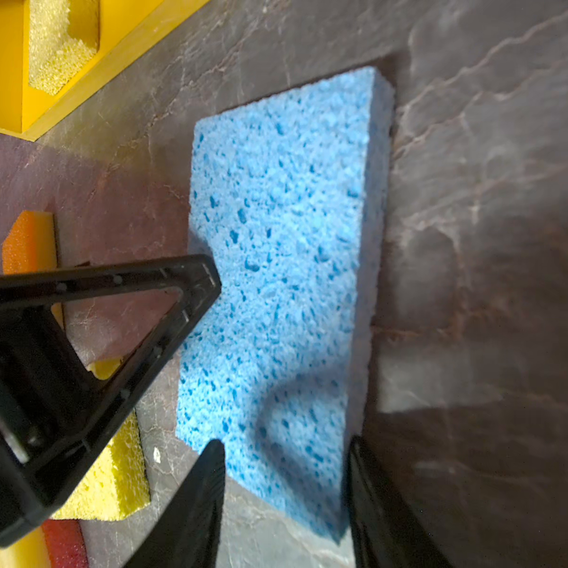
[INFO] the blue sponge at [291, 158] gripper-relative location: right: 3 mm, up: 75 mm and forward: 39 mm
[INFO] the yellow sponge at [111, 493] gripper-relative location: left: 87 mm, down: 77 mm and forward: 37 mm
